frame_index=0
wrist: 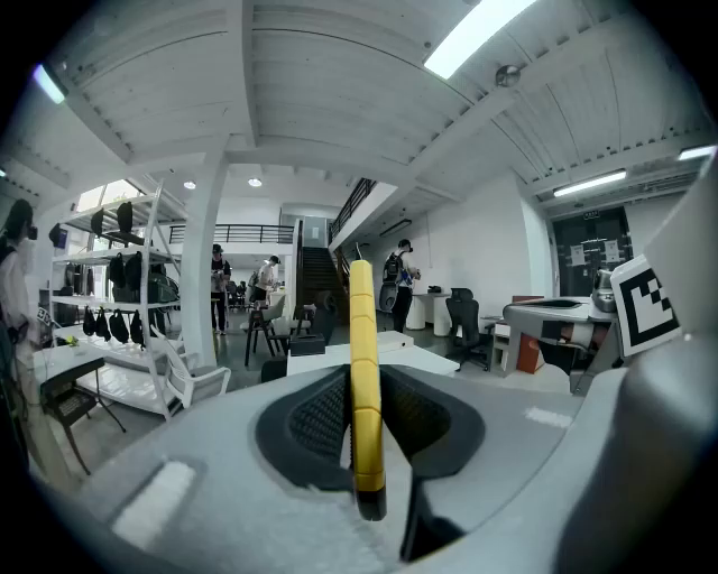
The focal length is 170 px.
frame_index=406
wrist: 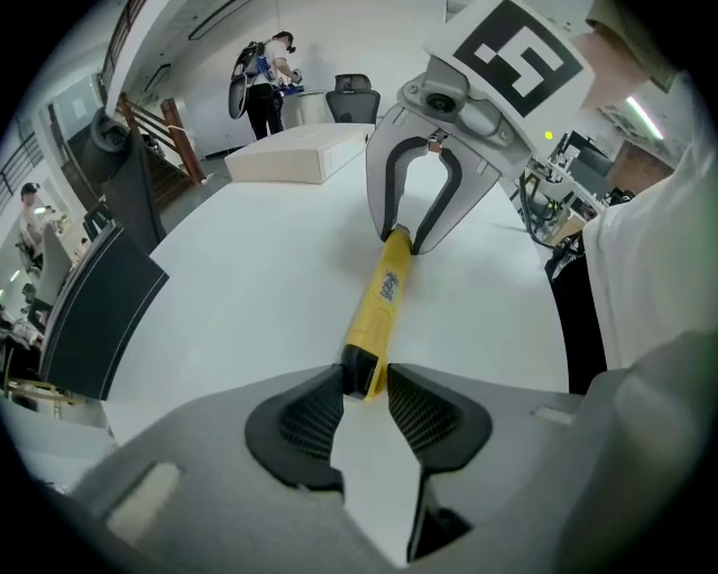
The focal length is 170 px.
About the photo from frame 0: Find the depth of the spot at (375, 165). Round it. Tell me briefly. From the lens, the spot at (375, 165) is about 1.9 m away.
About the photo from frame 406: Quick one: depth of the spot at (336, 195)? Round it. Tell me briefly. Along the camera's viewing axis, the spot at (336, 195) is 0.2 m out.
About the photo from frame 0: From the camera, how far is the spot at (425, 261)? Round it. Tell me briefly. From where the picture was taken, the spot at (425, 261) is about 3.6 m away.
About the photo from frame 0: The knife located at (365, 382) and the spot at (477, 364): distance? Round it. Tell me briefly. The 3D distance between the knife located at (365, 382) and the spot at (477, 364) comes to 2.8 m.
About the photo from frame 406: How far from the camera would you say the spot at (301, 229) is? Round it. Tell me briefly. The z-distance from the camera to the spot at (301, 229) is 0.2 m.
